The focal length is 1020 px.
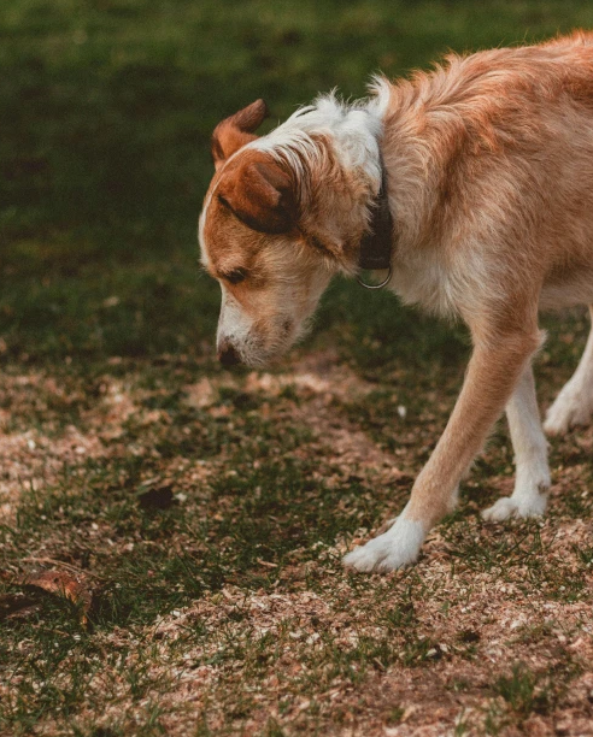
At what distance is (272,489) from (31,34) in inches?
312

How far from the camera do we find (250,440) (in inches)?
198

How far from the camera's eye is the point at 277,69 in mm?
9953

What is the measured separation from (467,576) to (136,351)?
2856 millimetres

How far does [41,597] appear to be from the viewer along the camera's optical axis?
3.87 metres

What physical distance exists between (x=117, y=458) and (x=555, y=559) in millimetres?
2132

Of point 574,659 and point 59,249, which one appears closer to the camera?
point 574,659

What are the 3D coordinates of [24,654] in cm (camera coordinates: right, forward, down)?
(-95, 358, 100)

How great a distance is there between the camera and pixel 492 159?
378cm

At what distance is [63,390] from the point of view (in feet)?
18.2

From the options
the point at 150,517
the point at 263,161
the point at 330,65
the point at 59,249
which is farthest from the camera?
the point at 330,65

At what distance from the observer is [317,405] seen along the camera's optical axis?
5381 millimetres

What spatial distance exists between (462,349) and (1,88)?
5659 millimetres

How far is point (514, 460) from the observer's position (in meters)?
4.60

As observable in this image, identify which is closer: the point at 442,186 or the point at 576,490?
the point at 442,186

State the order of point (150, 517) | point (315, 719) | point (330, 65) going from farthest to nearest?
point (330, 65), point (150, 517), point (315, 719)

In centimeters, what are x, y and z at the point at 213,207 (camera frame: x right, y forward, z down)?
(-32, 395, -62)

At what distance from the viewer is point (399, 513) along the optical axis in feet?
14.3

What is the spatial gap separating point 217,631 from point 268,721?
1.91 feet

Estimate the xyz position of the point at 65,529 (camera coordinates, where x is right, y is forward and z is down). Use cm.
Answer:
(-98, 435, 68)

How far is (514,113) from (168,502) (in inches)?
87.2

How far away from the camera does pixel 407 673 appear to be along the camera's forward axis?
10.7 feet

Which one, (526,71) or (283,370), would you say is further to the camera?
(283,370)
